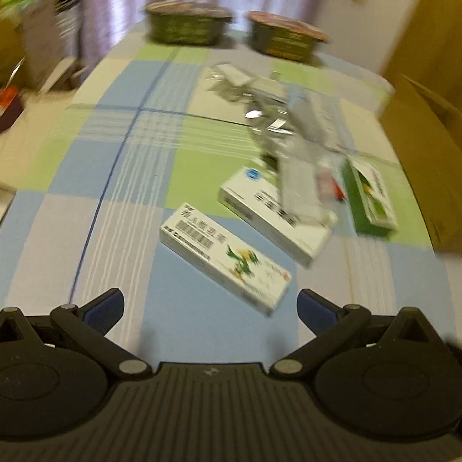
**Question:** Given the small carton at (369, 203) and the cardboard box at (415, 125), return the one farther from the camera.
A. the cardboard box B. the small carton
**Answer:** A.

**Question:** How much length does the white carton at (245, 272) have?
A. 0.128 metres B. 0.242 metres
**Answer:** A.

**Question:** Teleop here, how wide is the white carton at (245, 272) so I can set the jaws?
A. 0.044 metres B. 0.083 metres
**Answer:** A.

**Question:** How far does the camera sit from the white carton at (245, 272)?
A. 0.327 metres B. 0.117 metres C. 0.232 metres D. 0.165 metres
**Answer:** C.

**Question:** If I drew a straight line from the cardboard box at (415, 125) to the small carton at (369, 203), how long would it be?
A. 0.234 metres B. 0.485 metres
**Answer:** A.

